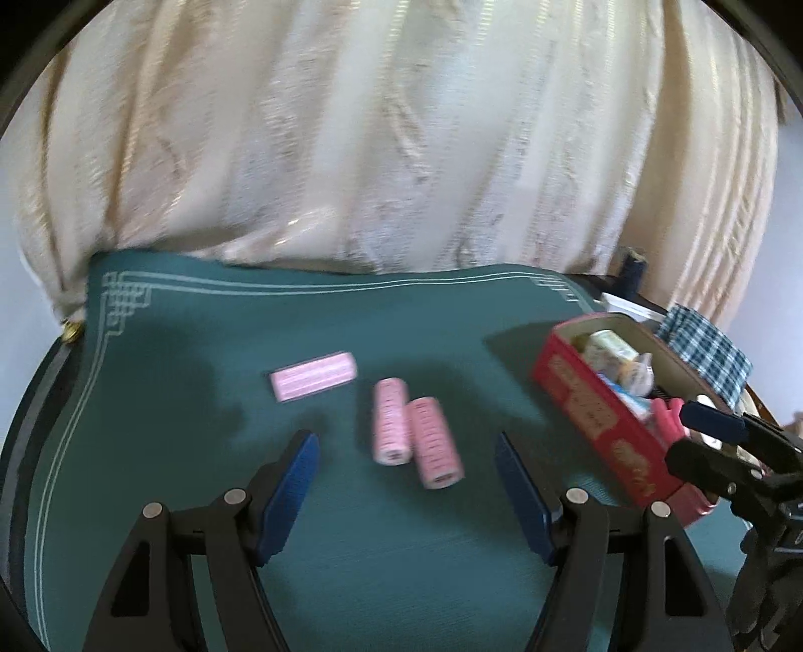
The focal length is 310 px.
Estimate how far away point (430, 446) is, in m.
0.210
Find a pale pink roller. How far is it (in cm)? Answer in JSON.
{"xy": [439, 463], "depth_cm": 20.1}
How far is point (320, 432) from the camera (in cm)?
23.8
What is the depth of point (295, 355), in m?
0.304
